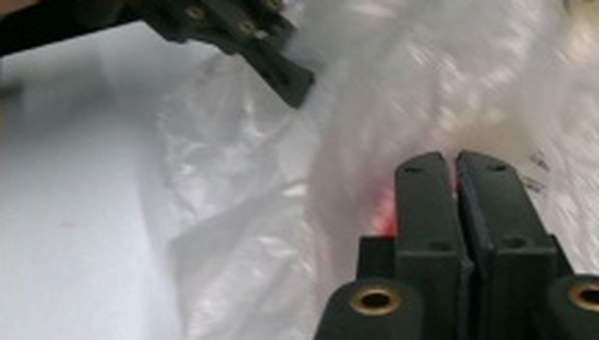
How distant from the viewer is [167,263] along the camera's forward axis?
28.0cm

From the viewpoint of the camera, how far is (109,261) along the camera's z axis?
0.940 ft

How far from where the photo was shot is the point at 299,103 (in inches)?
11.25

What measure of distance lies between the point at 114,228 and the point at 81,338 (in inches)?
2.13

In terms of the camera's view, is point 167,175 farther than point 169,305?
Yes

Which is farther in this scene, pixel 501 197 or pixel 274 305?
pixel 274 305

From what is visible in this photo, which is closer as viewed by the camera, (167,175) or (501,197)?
(501,197)

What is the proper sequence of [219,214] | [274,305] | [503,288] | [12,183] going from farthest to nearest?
[12,183] > [219,214] > [274,305] > [503,288]

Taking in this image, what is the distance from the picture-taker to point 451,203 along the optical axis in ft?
0.296

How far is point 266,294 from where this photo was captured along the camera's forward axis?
0.837 ft

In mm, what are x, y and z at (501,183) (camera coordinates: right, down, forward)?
(32, 2, 93)

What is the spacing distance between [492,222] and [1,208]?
0.291 metres

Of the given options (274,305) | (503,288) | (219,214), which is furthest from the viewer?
(219,214)

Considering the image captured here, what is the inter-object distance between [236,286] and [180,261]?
31 millimetres

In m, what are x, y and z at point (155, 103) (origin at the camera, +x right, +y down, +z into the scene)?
(-0.078, -0.037, 0.350)

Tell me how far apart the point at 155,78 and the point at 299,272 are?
0.543 feet

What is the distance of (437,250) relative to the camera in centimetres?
7.9

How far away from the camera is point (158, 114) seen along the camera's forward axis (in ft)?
1.126

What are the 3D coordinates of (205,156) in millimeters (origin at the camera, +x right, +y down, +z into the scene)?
(-45, -7, 313)

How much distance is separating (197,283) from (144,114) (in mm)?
117

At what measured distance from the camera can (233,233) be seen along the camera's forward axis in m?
0.279

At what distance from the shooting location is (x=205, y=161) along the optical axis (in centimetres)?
31.2

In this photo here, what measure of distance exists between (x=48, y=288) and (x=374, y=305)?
0.245 meters
